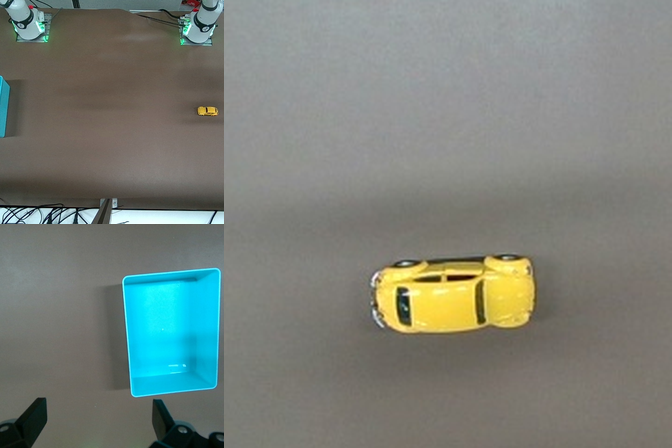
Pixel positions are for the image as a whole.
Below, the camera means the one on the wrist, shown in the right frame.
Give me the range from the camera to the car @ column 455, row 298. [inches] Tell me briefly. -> Along the camera's viewing axis, the car @ column 455, row 298 is 18.2 inches out.
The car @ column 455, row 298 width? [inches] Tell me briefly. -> The real width of the car @ column 455, row 298 is roughly 1.8 inches.
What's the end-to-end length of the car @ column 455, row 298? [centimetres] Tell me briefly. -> Judging from the image, the car @ column 455, row 298 is about 10.9 centimetres long.
